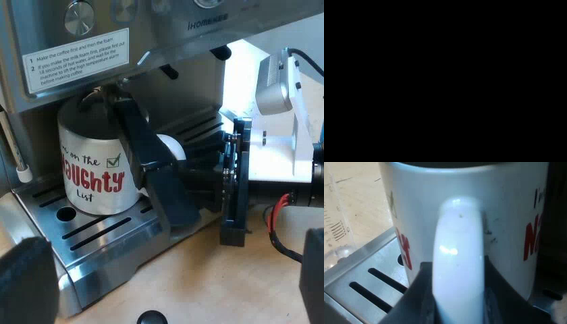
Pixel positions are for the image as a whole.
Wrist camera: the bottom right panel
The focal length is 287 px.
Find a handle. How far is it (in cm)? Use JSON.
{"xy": [458, 254], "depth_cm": 9.3}
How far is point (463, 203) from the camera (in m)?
0.117
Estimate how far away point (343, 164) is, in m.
0.510
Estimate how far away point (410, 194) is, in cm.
12.6
